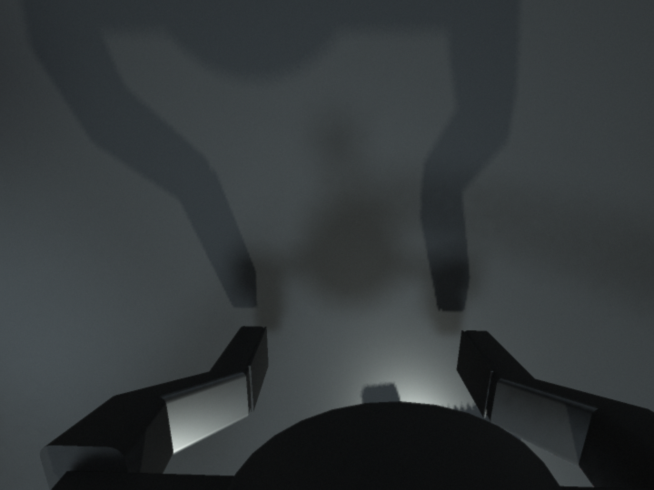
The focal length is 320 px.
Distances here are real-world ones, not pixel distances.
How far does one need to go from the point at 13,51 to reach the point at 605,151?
18.5 cm

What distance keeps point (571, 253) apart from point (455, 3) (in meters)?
0.089

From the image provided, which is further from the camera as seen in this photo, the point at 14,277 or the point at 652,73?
the point at 14,277

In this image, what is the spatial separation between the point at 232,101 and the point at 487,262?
0.100 meters

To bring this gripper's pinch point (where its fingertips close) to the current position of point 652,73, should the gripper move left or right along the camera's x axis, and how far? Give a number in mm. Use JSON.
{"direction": "right", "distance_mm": 83}

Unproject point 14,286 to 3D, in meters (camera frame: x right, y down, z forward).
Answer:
(-0.117, 0.016, 0.121)

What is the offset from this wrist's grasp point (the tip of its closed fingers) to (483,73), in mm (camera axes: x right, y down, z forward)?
(34, -87, -17)

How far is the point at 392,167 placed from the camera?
0.104 meters

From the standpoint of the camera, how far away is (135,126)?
10.3 cm

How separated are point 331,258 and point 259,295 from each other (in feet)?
0.101

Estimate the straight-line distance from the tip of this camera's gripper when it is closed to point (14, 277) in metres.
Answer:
0.132

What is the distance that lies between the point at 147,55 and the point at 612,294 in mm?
174

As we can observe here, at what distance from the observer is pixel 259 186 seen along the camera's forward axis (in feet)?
0.353

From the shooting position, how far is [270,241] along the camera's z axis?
113mm

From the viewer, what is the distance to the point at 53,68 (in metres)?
0.099

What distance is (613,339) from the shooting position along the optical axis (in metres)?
0.121

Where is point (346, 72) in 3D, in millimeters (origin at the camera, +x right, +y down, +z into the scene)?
(6, -52, 97)

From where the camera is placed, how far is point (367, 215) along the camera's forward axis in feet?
0.359

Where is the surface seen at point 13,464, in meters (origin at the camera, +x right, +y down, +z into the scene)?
(-0.145, 0.101, 0.148)

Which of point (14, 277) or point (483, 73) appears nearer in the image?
point (483, 73)

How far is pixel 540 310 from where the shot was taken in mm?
118

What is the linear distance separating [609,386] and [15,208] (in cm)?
23.0

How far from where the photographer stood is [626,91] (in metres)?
0.096
